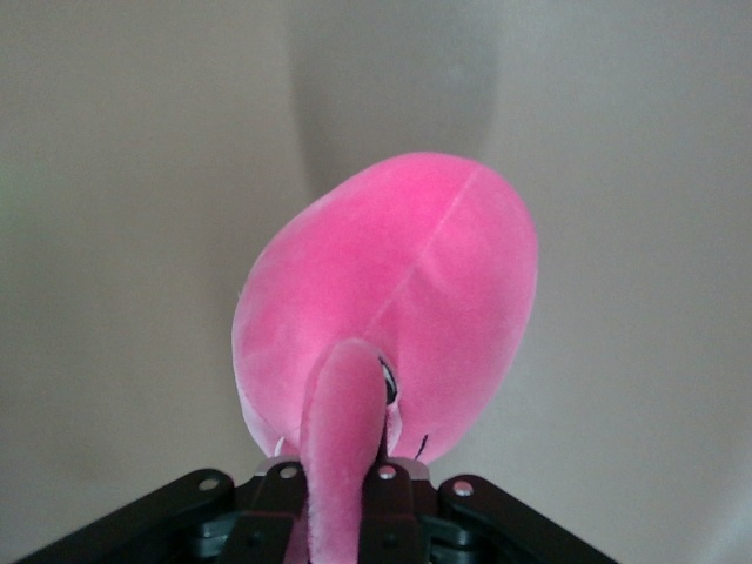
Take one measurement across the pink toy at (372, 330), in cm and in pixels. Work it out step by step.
Actual span ≈ 16.8 cm
Opposite edges: (268, 454), (502, 179)
Span in the image = sqrt((502 - 268)^2 + (454 - 179)^2) = 361 px
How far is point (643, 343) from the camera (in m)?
0.399
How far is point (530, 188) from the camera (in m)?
0.366
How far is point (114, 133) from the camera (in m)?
0.409
